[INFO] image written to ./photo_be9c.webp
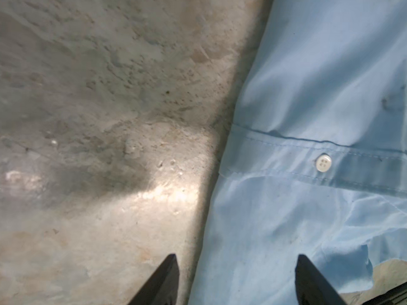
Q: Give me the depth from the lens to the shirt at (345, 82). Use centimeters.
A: 10.6 cm
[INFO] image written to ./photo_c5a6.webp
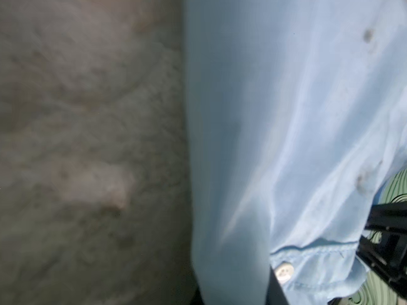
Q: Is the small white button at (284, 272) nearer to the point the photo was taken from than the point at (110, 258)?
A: no
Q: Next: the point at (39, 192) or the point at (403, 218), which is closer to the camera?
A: the point at (39, 192)
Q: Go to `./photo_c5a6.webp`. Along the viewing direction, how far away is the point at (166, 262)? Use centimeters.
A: 8.7 cm
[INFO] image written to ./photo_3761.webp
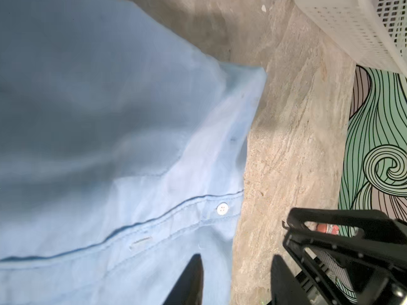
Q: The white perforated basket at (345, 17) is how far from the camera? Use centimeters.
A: 22.9 cm
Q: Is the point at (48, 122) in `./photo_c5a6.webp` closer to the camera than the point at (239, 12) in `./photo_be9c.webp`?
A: yes
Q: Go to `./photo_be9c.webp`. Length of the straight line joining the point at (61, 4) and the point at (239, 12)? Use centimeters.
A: 7.4 cm
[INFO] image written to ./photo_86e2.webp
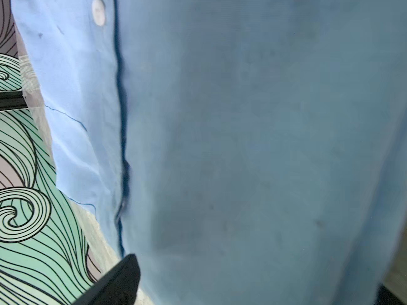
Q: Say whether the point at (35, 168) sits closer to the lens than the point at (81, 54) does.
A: no
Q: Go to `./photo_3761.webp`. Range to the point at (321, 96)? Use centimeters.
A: 35.7 cm
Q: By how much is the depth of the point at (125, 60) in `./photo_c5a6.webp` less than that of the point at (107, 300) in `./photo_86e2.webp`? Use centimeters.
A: 2.7 cm
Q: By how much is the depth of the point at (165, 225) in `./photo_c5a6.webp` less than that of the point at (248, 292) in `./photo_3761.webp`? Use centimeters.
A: 26.2 cm
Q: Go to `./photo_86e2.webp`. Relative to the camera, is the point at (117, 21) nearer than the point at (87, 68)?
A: yes
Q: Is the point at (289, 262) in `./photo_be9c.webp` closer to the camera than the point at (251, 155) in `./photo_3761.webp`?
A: yes
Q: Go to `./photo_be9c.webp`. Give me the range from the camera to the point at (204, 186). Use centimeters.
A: 13.4 cm
